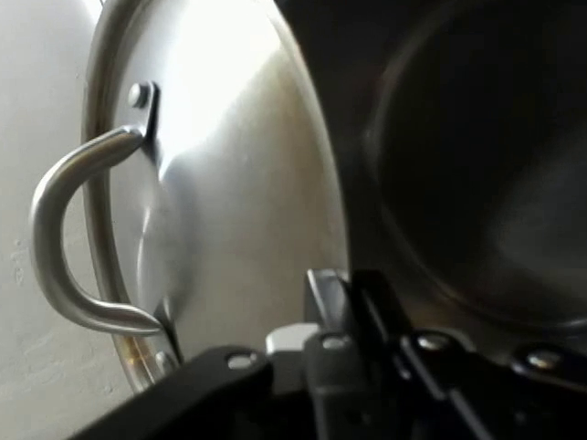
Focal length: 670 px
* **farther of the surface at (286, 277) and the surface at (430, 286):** surface at (430, 286)
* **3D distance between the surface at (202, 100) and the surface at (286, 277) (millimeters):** 66
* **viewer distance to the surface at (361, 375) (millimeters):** 116
